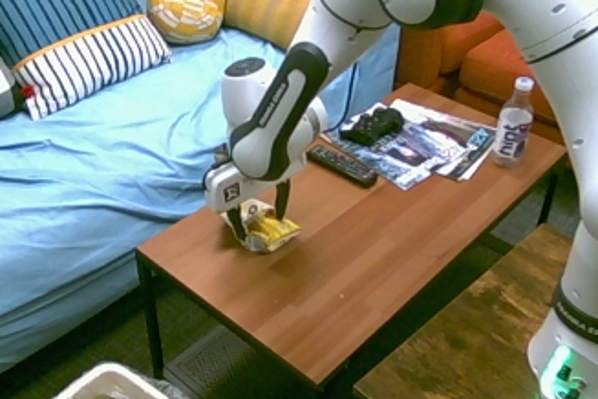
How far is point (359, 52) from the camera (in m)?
0.965
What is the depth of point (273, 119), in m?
1.024
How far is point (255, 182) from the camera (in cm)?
126.4
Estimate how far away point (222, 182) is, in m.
1.215
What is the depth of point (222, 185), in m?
1.218
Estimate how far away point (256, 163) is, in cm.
106.6
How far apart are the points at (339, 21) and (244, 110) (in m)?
0.269
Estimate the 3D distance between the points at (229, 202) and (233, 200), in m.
0.008
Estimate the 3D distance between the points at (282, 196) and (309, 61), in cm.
42.9
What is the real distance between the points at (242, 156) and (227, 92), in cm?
12.5
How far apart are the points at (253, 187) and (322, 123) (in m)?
0.201
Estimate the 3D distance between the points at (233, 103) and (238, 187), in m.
0.167
